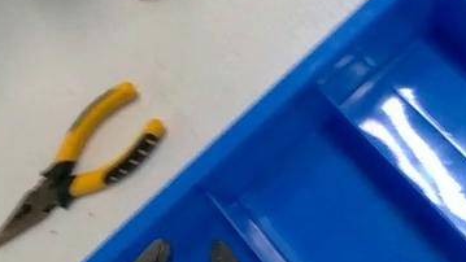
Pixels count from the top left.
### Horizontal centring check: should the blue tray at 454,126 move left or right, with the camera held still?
Left.

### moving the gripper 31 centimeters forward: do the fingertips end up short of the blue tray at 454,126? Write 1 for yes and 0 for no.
0

